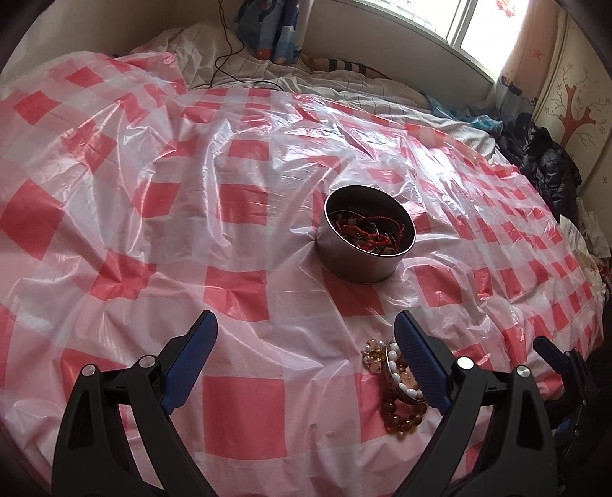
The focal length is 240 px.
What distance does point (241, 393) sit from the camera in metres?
0.122

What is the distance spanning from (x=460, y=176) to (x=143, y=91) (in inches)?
27.70

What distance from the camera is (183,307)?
15.0 centimetres

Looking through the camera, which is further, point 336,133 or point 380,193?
point 336,133

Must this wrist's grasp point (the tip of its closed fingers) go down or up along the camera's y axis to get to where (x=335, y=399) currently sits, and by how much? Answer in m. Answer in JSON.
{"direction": "down", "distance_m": 0.066}

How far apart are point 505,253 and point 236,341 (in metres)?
0.450

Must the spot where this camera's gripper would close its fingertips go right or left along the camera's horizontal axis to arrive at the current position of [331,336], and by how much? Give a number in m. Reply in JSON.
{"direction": "right", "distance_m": 0.021}

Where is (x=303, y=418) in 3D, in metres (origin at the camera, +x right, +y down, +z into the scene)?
(0.000, 0.106, 0.120)

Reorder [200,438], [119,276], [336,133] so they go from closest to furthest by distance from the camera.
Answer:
[200,438] → [119,276] → [336,133]

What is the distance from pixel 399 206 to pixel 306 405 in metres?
0.213

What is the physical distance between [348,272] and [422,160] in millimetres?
401

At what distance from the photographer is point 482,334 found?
7.62 inches

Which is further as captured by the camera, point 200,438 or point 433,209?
point 433,209

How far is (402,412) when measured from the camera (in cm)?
13.7

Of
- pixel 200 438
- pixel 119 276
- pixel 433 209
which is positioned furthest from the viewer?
pixel 433 209

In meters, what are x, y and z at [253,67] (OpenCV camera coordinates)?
(-0.164, -0.593, 0.592)

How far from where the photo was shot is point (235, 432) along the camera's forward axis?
0.104m

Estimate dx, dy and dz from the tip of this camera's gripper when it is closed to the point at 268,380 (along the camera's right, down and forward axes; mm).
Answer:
(-22, 49, 2)

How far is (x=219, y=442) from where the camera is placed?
0.098 metres

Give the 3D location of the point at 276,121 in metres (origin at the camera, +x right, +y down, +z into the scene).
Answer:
(-0.052, -0.242, 0.401)

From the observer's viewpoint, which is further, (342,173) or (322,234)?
(342,173)

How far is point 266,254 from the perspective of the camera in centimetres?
22.2

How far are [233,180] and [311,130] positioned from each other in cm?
24.3

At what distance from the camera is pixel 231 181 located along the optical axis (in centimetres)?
26.0

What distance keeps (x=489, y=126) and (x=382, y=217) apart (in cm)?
117.7

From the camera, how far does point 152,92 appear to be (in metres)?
0.278

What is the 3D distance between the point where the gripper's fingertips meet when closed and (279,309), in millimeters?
57
